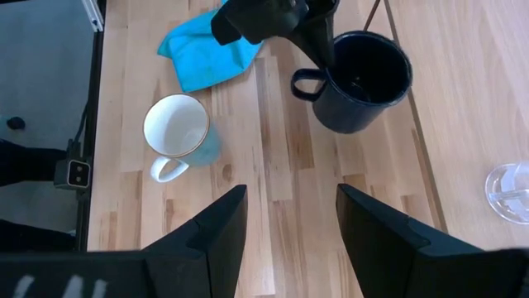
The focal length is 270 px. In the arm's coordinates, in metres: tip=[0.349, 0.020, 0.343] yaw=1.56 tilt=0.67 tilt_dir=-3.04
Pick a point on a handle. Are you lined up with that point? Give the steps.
Handle: pixel (159, 164)
Spot straight below the gripper: (293, 223)
Offset right in the picture ≈ -0.192 m
Offset up in the picture ≈ 0.078 m
Picture right, in the arm's axes = (cos(yaw), sin(yaw)) = (cos(1.56), sin(1.56)) = (0.011, 1.000)
Picture up, in the arm's axes = (-sin(yaw), cos(yaw)) = (-1.000, 0.011)
Move = offset right × picture right + offset up × picture up = -0.192 × (0.011, 1.000) + 0.078 × (-1.000, 0.011) = (-0.080, -0.191) m
Goal = tip + move = (0.349, 0.020) + (-0.080, -0.191) = (0.269, -0.171) m
Length of the move = √((-0.080)² + (-0.191)²) = 0.207 m
Lined up (within 0.02 m)? 0.207 ≥ 0.02, so no
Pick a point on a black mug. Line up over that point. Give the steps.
Black mug: pixel (366, 81)
Spot straight below the gripper: (293, 223)
Offset right in the picture ≈ 0.091 m
Offset up in the picture ≈ 0.163 m
Picture right, in the arm's axes = (cos(yaw), sin(yaw)) = (cos(1.56), sin(1.56)) = (0.011, 1.000)
Picture up, in the arm's axes = (-sin(yaw), cos(yaw)) = (-1.000, 0.011)
Move = offset right × picture right + offset up × picture up = 0.091 × (0.011, 1.000) + 0.163 × (-1.000, 0.011) = (-0.162, 0.093) m
Goal = tip + move = (0.349, 0.020) + (-0.162, 0.093) = (0.187, 0.113) m
Length of the move = √((-0.162)² + 0.093²) = 0.187 m
Lined up before the move (within 0.02 m)? 0.187 ≥ 0.02, so no
